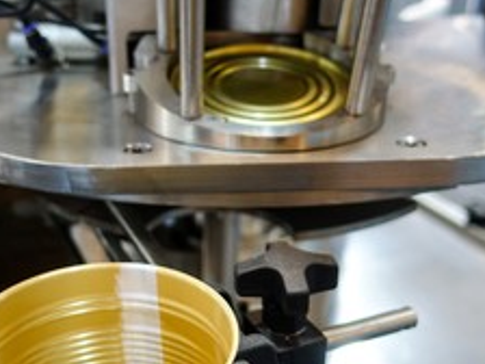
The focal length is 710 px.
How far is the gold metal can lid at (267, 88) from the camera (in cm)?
53.0
